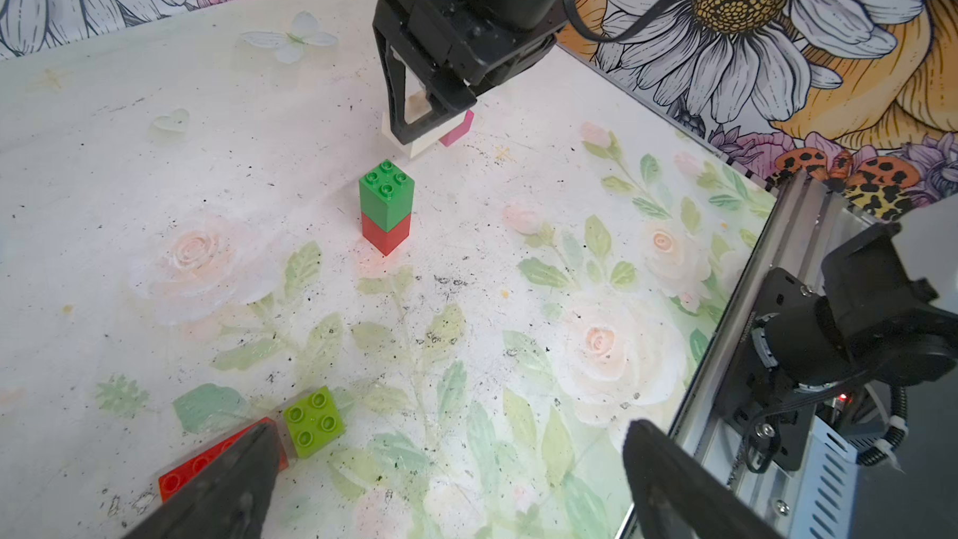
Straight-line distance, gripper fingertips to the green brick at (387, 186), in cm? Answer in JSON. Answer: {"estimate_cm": 21.2}
